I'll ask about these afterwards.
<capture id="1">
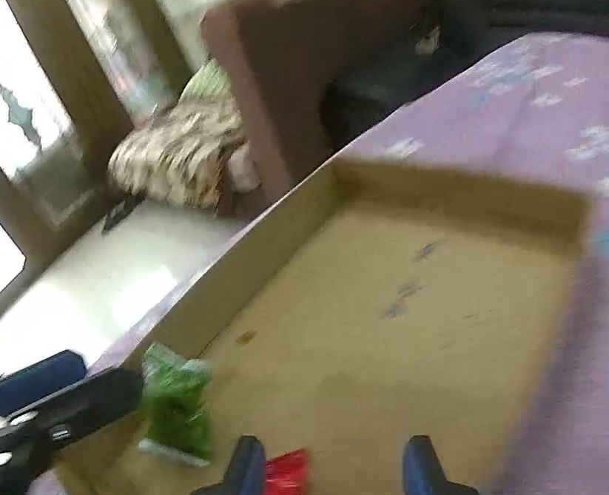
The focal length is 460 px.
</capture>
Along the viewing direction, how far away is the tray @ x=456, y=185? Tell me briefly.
I'd estimate 29.4 centimeters.

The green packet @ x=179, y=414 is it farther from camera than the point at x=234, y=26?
Nope.

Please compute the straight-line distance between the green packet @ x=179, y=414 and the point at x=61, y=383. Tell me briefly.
About 6.7 centimeters, straight-line.

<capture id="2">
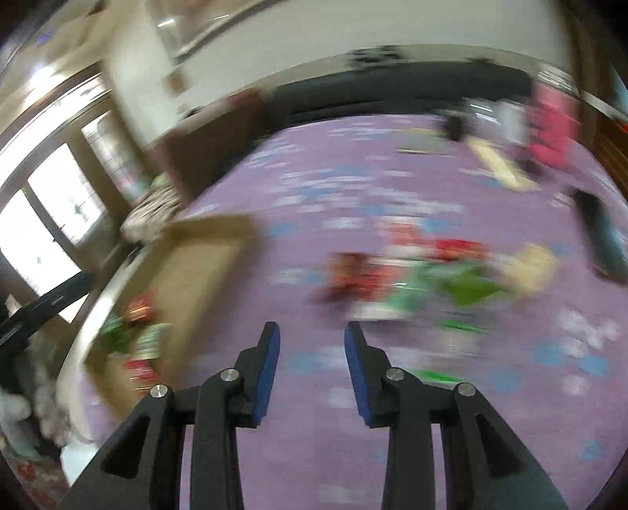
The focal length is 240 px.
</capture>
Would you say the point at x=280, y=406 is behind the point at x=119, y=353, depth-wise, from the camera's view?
Nope.

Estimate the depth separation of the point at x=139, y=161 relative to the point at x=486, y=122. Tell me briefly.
About 206.2 centimeters.

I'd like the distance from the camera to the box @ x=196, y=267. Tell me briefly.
Depth: 32.0 centimeters.

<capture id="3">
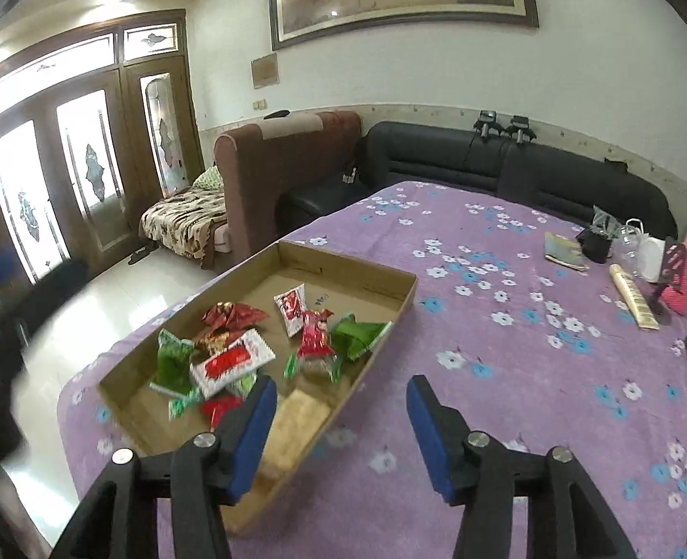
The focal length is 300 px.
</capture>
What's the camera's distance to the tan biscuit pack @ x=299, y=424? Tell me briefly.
Close to 20.1 centimeters.

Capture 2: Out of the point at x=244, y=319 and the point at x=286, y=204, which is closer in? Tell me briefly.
the point at x=244, y=319

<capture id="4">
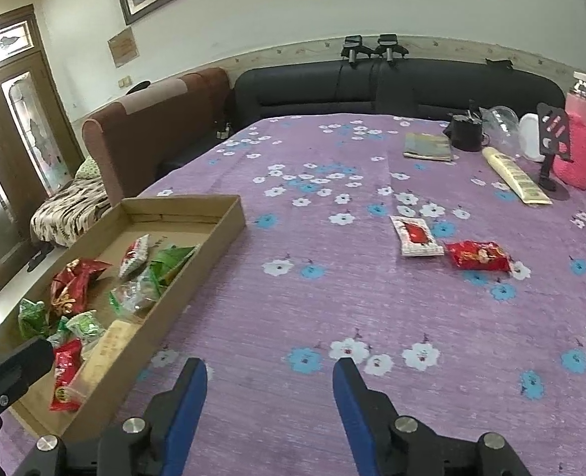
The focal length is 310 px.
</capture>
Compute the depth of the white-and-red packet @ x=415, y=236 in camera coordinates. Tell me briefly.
Roughly 26.6 centimeters.

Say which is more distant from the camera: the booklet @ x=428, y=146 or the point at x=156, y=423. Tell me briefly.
The booklet @ x=428, y=146 is more distant.

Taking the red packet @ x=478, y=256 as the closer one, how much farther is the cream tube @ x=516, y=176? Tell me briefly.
About 10.5 centimeters further away.

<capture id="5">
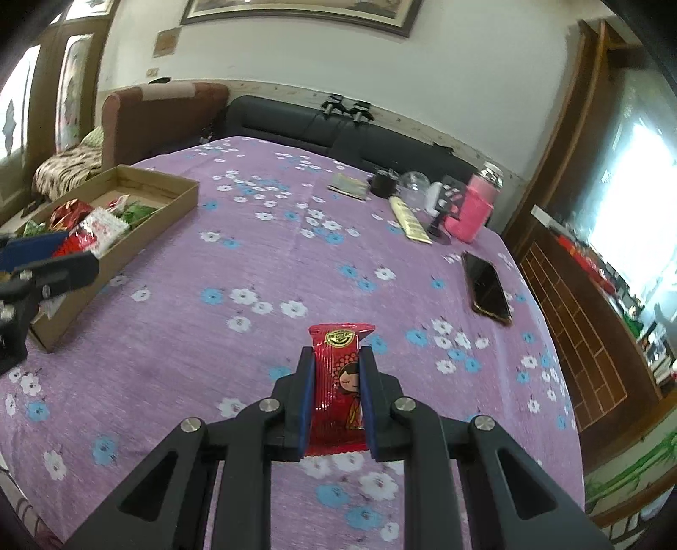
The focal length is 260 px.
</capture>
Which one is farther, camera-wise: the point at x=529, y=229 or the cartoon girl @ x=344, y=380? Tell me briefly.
The point at x=529, y=229 is further away.

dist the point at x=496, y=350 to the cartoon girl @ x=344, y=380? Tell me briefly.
I'd say 26.7 centimeters.

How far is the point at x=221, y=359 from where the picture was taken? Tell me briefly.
It's roughly 18.4 centimeters from the lens.

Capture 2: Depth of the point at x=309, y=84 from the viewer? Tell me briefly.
Close to 122.2 centimeters.

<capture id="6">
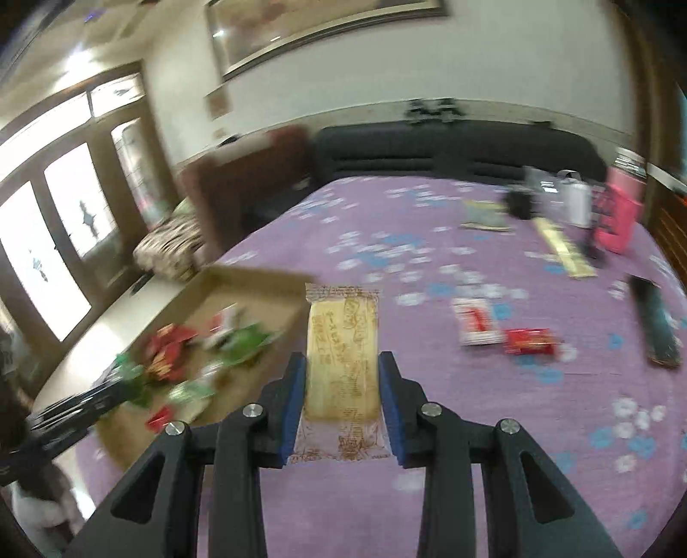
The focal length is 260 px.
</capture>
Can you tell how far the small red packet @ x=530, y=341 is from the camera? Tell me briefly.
The small red packet @ x=530, y=341 sits about 20.1 centimeters away.

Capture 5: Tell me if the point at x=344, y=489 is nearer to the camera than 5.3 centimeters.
Nope.

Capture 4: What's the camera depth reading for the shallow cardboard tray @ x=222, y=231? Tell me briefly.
Maybe 29.8 centimeters.

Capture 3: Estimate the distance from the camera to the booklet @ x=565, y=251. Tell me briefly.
Somewhere near 42.1 centimeters.

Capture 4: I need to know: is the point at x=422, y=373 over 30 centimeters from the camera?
Nope.

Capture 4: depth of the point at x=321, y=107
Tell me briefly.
Somewhere near 144.6 centimeters.

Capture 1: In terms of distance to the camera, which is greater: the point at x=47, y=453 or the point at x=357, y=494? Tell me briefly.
The point at x=357, y=494, I'd say.

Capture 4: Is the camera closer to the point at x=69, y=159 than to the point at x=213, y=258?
Nope.

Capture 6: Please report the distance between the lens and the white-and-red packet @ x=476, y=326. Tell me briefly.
23.5 centimeters or so.

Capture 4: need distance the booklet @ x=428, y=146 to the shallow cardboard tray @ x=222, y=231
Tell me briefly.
Somewhere around 37.3 centimeters.

